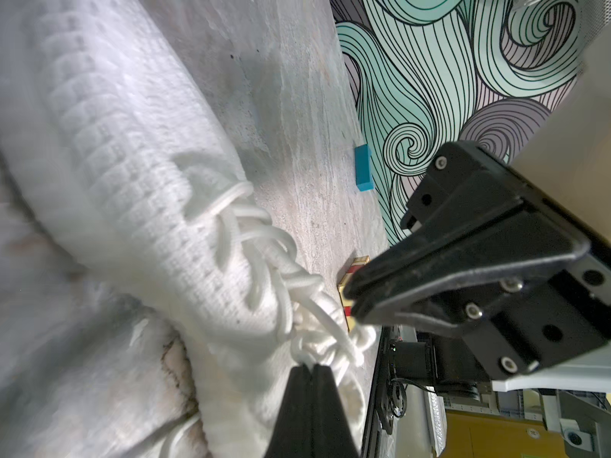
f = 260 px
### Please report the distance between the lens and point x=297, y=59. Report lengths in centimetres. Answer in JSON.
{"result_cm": 31.3}

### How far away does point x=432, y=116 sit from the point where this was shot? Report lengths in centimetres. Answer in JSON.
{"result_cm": 56.0}

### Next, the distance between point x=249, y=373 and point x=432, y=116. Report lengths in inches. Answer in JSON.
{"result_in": 24.3}

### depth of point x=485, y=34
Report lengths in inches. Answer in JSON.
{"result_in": 18.8}

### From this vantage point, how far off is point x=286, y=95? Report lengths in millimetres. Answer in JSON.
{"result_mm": 272}

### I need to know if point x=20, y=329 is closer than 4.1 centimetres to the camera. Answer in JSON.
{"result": false}

